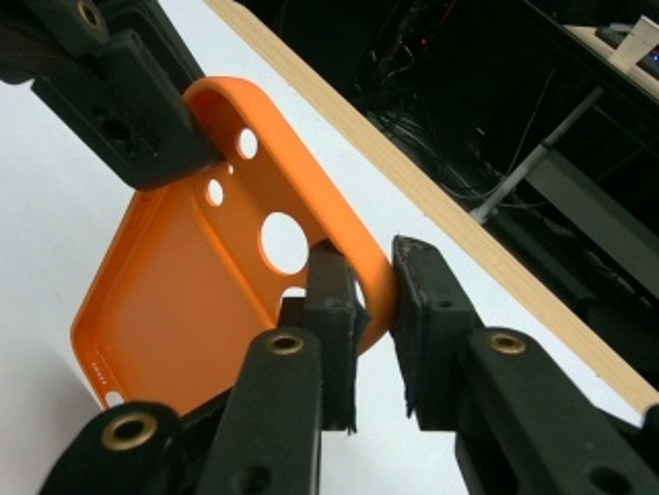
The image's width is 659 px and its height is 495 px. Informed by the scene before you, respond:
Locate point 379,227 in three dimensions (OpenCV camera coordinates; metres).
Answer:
(0.043, -0.017, 0.379)

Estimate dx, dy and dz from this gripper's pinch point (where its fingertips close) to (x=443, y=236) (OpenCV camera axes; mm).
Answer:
(96, -17, 299)

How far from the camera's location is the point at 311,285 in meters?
0.078

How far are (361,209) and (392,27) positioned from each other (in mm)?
1587

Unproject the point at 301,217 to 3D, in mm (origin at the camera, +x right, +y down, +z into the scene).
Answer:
(-6, -6, 94)

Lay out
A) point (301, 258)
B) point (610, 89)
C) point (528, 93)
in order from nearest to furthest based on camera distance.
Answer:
point (301, 258) → point (610, 89) → point (528, 93)

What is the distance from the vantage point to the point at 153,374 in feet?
0.548

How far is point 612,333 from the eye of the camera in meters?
0.802

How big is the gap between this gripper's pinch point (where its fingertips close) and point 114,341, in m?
0.118

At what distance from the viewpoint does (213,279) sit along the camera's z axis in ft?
0.399

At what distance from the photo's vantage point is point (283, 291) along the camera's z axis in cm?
10.4

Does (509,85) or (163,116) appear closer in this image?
(163,116)

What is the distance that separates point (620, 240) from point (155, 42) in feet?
5.564

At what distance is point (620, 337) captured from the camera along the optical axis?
0.799 m

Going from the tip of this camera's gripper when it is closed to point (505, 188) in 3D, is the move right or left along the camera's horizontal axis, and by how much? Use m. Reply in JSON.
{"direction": "right", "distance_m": 0.630}

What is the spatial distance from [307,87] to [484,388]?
1.667ft

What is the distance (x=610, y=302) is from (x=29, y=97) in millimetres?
1958

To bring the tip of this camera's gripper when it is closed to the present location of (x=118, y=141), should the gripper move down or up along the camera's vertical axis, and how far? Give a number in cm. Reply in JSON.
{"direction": "up", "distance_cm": 3.0}

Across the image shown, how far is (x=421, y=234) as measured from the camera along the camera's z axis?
1.308ft

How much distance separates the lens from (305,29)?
1.485 m

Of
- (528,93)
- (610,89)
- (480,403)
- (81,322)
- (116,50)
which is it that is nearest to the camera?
(480,403)

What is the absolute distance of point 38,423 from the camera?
18.9 cm

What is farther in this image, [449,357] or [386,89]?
[386,89]

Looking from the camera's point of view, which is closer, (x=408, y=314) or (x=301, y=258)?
(x=408, y=314)

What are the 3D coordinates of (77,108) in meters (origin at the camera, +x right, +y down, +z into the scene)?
(-0.051, -0.028, 0.090)

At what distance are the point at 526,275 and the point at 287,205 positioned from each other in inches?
16.88
